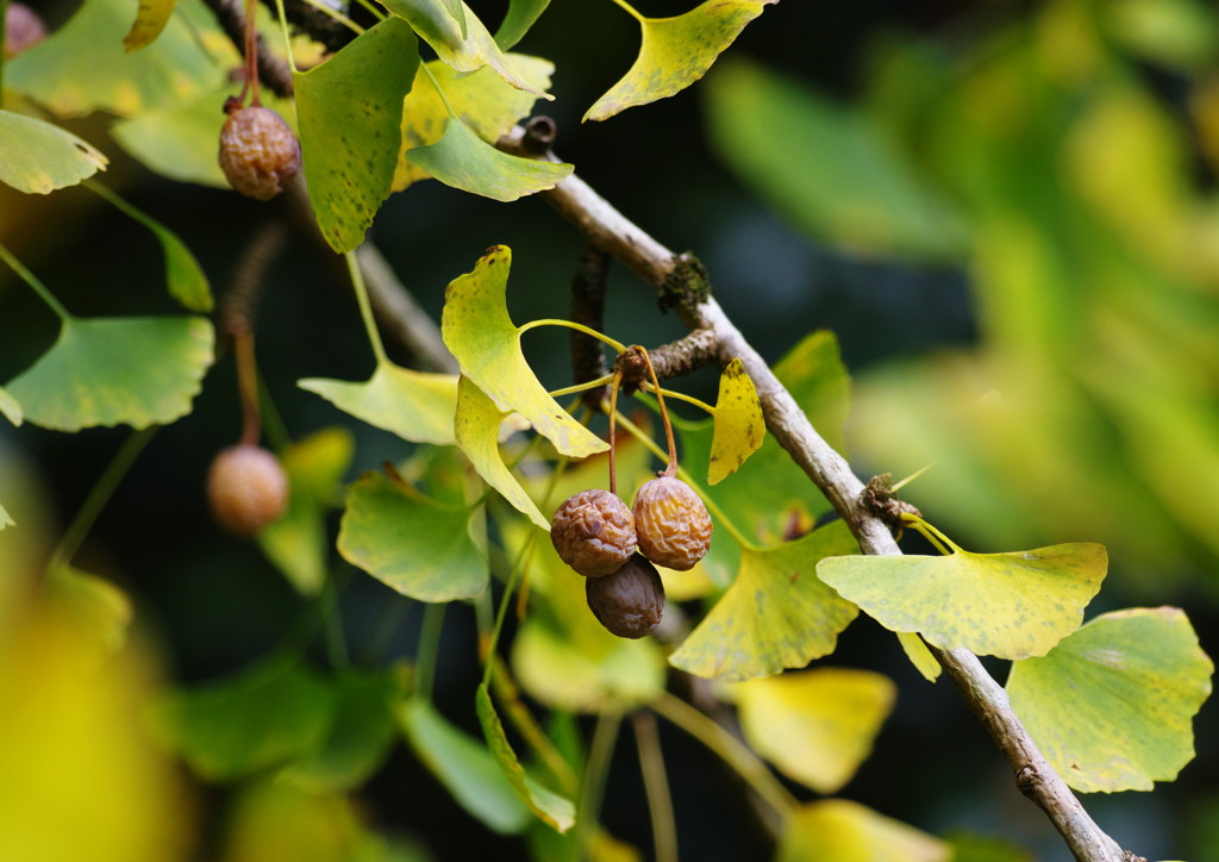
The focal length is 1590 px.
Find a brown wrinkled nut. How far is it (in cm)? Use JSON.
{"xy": [671, 523], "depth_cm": 39.2}
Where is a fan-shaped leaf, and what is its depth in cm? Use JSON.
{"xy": [975, 595], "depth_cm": 38.0}
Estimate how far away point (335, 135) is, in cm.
38.4
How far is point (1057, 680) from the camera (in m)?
0.409
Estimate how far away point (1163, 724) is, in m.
0.411
